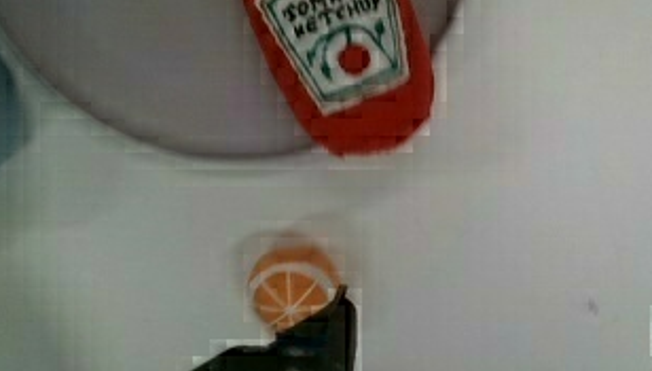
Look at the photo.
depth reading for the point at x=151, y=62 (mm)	352
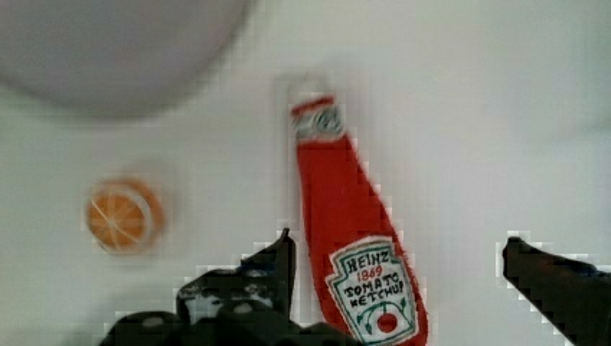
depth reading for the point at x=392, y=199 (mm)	314
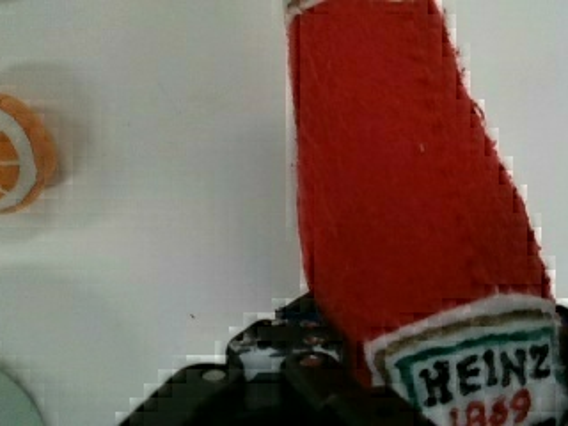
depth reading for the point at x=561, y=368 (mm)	123
